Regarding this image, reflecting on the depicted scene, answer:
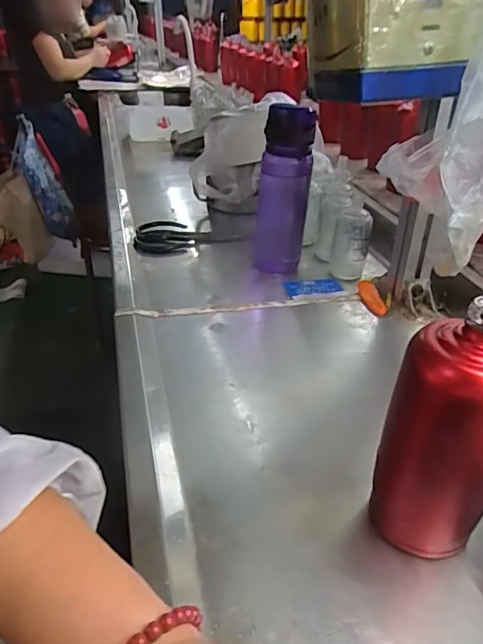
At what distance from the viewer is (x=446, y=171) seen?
0.450 metres

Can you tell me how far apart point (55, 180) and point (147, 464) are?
3.522 feet

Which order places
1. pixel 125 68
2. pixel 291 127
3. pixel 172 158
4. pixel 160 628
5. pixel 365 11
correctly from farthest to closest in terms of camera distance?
pixel 125 68, pixel 172 158, pixel 291 127, pixel 365 11, pixel 160 628

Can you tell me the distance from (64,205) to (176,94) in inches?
35.69

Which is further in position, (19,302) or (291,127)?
(19,302)

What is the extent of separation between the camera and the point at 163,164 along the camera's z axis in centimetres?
135.7

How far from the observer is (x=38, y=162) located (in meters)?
1.357

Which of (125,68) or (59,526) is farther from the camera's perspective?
(125,68)

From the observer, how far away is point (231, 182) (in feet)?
2.840

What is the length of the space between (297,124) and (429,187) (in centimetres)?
21.4

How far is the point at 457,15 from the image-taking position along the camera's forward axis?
0.479 m

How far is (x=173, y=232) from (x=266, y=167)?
0.227m

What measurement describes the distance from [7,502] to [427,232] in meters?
0.561

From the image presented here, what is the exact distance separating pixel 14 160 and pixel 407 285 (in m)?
1.136

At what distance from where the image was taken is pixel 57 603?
0.229 meters

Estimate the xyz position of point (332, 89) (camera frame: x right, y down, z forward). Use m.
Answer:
(0.097, -0.247, 0.538)

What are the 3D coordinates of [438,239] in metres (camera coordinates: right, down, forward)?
(0.252, -0.106, 0.639)

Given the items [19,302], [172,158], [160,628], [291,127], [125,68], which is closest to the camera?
[160,628]

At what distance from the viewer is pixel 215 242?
868mm

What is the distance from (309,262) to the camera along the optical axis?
815 millimetres

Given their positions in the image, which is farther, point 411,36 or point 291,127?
point 291,127

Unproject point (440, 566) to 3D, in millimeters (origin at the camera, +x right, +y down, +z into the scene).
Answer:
(146, 179, 358)

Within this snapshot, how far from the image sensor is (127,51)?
2.338 m
